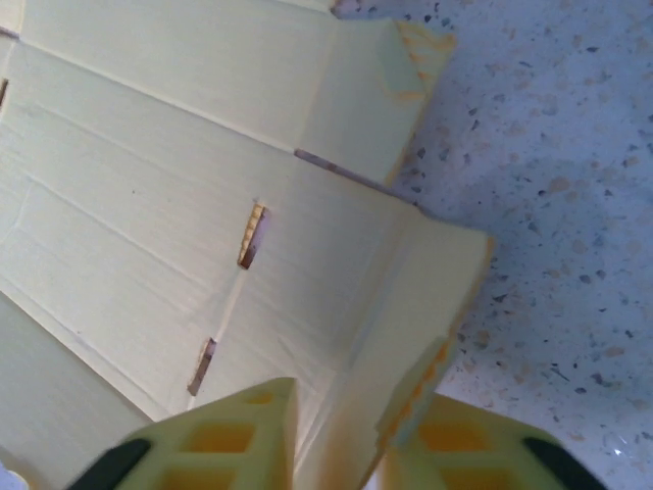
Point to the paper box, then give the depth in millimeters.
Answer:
[153, 174], 144 millimeters

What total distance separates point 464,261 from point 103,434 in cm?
15.8

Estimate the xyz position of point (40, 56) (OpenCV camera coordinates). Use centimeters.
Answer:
(-12.1, -8.1, 16.7)

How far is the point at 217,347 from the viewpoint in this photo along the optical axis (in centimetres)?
13.7

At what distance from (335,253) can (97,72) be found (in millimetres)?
120

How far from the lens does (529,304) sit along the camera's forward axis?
0.313ft

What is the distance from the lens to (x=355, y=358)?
115mm

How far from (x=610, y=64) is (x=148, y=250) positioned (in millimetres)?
148

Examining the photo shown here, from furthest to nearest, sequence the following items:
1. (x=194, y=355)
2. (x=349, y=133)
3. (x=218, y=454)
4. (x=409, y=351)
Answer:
(x=194, y=355) → (x=349, y=133) → (x=409, y=351) → (x=218, y=454)

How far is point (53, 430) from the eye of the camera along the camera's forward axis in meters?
0.177

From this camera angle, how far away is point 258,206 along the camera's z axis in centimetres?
12.6

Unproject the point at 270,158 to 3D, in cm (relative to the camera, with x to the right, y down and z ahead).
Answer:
(-1.8, -2.8, 12.3)

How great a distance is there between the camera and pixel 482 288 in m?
0.099

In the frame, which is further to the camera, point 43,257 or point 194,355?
point 43,257

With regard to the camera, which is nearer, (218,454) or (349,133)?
(218,454)

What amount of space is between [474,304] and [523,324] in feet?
0.039

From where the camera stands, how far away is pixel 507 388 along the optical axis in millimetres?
99

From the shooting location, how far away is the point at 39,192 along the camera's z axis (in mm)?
174
